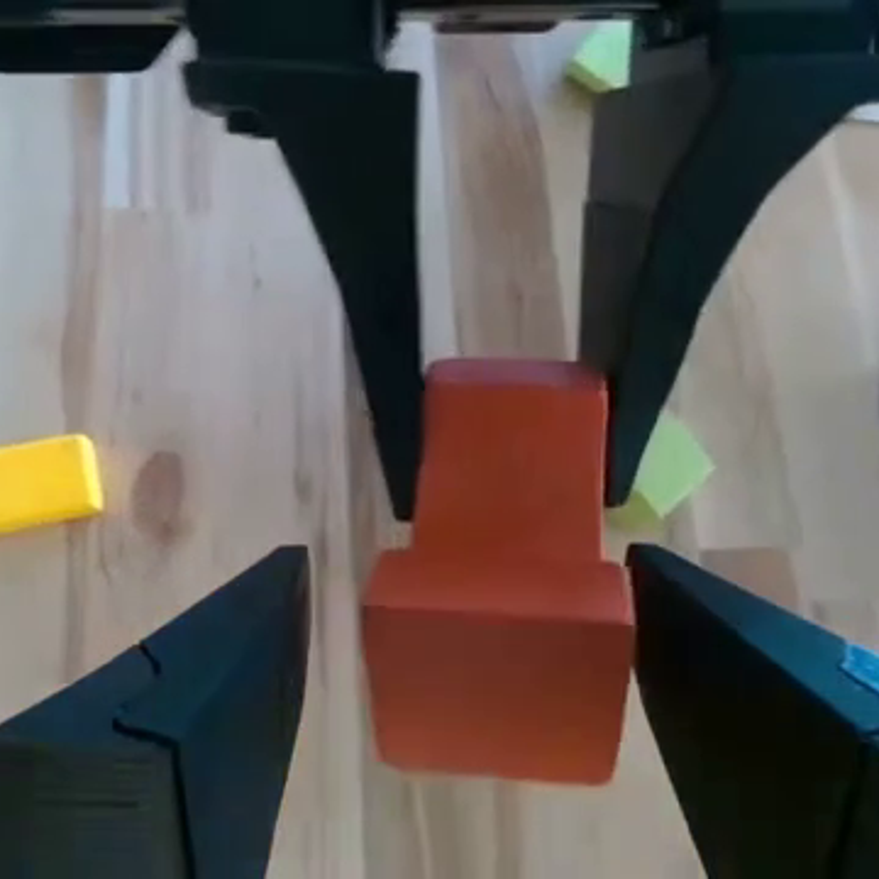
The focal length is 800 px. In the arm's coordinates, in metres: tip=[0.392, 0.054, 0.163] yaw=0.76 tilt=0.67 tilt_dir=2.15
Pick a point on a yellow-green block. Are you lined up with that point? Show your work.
Yellow-green block: at (599, 64)
Going straight down, the gripper lands at: (477, 576)
Error right in the picture ≈ 0.093 m
Error up in the picture ≈ 0.234 m
Picture right, in the arm's axes = (cos(yaw), sin(yaw)) = (cos(0.76), sin(0.76)) = (0.725, 0.689)
Picture up, in the arm's axes = (-sin(yaw), cos(yaw)) = (-0.689, 0.725)
Move = error right × picture right + error up × picture up = 0.093 × (0.725, 0.689) + 0.234 × (-0.689, 0.725) = (-0.094, 0.234) m
Target = tip + move = (0.392, 0.054) + (-0.094, 0.234) = (0.298, 0.288) m
Distance to move = √((-0.094)² + 0.234²) = 0.252 m
Lined up (within 0.02 m)? 0.252 ≥ 0.02, so no
